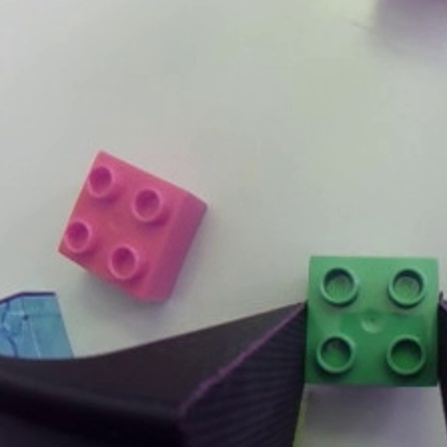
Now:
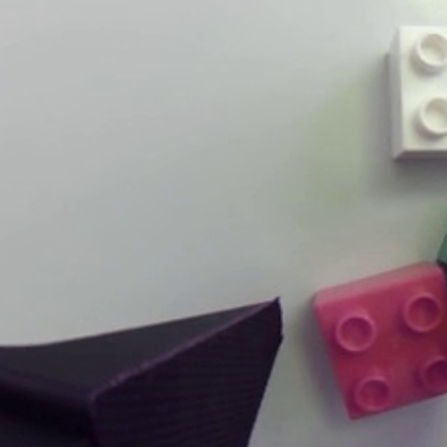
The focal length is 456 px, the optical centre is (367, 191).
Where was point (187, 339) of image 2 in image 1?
on the gripper
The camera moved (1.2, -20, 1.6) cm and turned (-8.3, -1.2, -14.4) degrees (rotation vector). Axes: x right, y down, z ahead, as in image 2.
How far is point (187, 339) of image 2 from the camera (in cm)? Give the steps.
Same point in image 1: it moves with the camera, so can't triangulate
Estimated depth ≈ 6.8 cm
